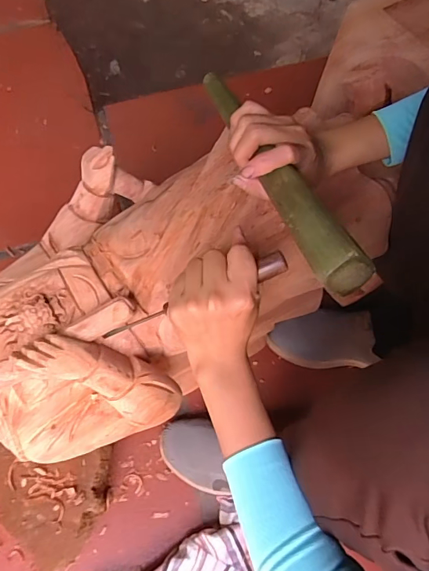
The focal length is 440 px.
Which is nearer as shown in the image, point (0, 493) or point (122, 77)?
point (0, 493)

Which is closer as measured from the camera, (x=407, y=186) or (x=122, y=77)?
(x=407, y=186)

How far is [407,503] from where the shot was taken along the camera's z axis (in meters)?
0.197

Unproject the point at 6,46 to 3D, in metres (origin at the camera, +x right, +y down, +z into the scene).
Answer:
(-0.420, -0.484, 0.894)

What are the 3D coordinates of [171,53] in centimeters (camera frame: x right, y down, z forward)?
(-8.9, -48.6, 92.6)

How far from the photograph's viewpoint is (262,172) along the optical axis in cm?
37.3

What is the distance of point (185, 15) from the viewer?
3.197 ft

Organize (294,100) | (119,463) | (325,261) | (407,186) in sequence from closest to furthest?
(325,261) < (407,186) < (119,463) < (294,100)

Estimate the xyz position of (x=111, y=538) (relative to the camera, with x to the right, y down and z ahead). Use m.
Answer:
(-0.132, 0.323, 0.565)

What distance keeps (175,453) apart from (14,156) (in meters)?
0.597

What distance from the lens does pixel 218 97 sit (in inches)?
19.60

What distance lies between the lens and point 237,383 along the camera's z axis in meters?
0.360

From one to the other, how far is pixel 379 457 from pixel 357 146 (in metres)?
0.338

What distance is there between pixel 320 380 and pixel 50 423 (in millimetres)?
387

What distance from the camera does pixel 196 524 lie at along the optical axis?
0.576 meters

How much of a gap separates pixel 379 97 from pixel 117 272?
42.3 cm

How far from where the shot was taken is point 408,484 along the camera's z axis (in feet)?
0.640

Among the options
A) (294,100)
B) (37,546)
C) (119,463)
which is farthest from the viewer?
(294,100)

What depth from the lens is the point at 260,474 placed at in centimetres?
32.9

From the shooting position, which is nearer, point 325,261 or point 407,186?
point 325,261

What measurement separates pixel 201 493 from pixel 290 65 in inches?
32.85

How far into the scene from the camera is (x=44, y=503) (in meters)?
0.508

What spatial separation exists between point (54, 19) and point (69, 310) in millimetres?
821
